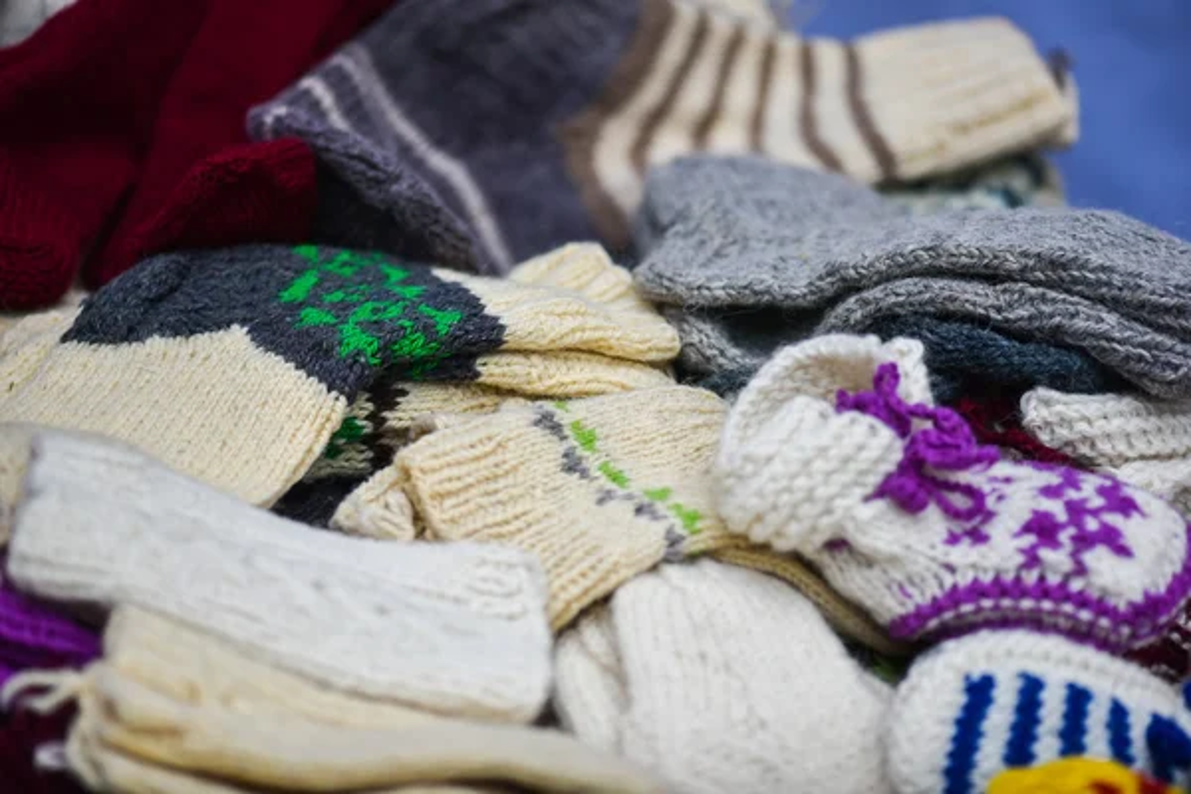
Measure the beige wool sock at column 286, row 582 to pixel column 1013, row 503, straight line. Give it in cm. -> 23.5
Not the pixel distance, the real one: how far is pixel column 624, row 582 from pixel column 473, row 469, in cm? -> 6.6
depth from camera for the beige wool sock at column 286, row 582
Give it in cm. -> 53.5
